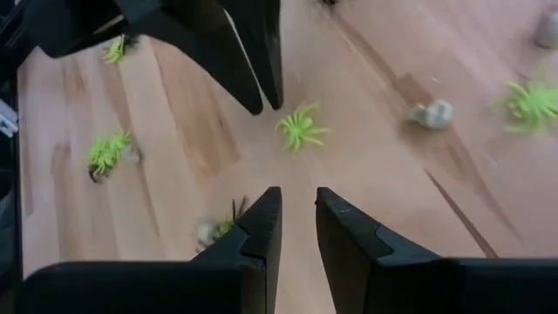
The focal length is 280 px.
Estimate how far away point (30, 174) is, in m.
0.318
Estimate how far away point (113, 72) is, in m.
0.284
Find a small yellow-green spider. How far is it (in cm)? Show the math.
Location: (105, 148)
Edge pixels: (89, 176), (121, 129)
Size in the image = √((121 - 89)² + (176 - 129)²) = 57 px
Real size ≈ 5.0 cm
Depth = focal length · real size / size in the image = 280 · 5.0 / 57 = 24.6 cm
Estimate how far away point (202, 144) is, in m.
0.207
